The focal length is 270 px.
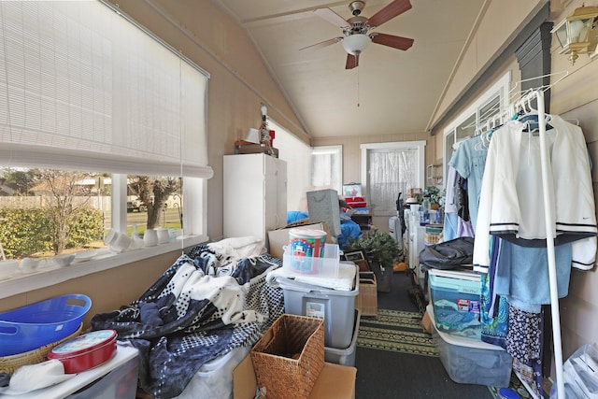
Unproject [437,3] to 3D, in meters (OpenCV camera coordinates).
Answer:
(1.32, -1.87, 2.56)

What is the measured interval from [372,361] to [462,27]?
3.38m

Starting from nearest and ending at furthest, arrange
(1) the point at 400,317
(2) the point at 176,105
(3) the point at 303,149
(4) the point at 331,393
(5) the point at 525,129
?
(4) the point at 331,393
(5) the point at 525,129
(2) the point at 176,105
(1) the point at 400,317
(3) the point at 303,149

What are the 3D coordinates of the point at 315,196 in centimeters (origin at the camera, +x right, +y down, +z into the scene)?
(20, -3, 327)

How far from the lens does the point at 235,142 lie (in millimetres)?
2719

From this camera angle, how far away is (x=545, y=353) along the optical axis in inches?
59.6

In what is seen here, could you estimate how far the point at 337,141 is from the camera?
5816 mm

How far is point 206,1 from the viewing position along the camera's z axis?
230 centimetres

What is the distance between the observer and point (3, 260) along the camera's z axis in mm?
1151

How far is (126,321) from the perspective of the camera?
4.29ft

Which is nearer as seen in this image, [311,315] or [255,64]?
[311,315]

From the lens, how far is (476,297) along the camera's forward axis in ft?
5.74

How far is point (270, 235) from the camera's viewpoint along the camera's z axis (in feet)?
8.05

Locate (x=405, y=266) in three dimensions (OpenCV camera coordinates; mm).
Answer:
(1578, 1001, 3994)

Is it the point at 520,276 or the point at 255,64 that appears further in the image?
the point at 255,64

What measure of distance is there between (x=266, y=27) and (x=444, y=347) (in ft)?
11.0

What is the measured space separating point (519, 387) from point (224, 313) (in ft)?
6.16

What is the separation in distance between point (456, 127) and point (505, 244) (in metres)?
3.02

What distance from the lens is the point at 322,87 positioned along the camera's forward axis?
4.01 metres

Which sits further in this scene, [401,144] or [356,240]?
[401,144]

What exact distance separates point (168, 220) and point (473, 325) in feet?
7.40

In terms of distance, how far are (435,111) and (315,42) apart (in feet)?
8.84

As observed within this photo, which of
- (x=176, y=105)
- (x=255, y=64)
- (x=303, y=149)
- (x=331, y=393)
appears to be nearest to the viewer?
(x=331, y=393)
